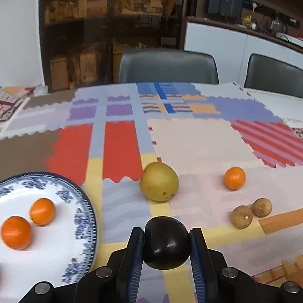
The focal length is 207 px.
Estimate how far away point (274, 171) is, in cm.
33.5
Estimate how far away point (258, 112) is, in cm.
52.2
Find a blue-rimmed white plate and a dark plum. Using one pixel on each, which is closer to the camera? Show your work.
Blue-rimmed white plate: pixel (82, 222), depth: about 21.9 cm
Dark plum: pixel (166, 243), depth: about 10.2 cm
Depths: 10.2 < 21.9
Closer to the camera: dark plum
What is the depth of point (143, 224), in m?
0.239
